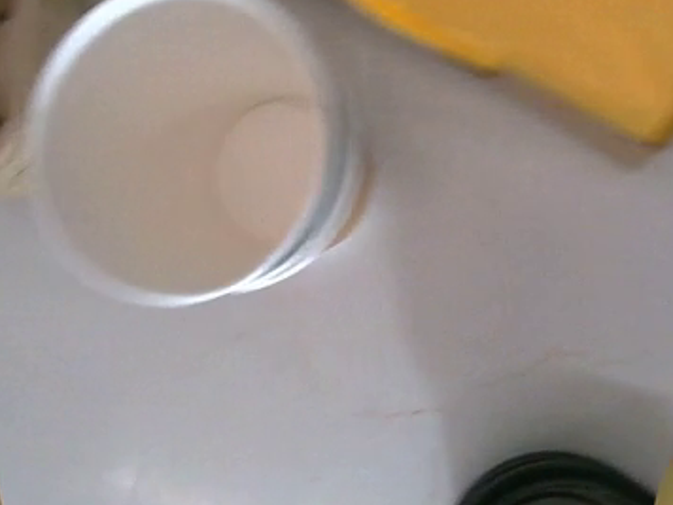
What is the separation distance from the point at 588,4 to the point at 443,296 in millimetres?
126

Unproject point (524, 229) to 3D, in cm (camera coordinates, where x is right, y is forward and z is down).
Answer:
(7.7, 30.5, -0.9)

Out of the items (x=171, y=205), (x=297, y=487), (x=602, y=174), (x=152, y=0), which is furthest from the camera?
(x=297, y=487)

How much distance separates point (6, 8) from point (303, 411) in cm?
21.5

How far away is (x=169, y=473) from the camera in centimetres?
34.2

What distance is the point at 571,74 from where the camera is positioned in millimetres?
255

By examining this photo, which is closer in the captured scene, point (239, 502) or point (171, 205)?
point (171, 205)

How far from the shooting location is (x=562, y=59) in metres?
0.258

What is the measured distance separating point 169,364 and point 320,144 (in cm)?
18.8

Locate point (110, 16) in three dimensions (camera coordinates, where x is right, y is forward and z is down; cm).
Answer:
(-6.3, 20.3, -6.6)

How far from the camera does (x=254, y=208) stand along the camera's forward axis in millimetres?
315

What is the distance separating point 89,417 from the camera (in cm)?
35.2

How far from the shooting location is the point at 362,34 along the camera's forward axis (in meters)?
0.320

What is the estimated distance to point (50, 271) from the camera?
1.174 ft

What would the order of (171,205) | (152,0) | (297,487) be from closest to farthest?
(152,0), (171,205), (297,487)

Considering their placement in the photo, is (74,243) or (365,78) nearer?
(74,243)

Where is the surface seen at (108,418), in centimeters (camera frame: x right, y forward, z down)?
(-10.7, 35.0, 7.8)

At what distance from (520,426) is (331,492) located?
3.37 inches

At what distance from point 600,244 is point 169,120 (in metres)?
0.174

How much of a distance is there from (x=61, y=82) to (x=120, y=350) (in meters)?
0.172

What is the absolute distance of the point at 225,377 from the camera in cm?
33.6

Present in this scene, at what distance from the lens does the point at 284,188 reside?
0.311 meters

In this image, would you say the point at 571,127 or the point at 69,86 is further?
the point at 571,127
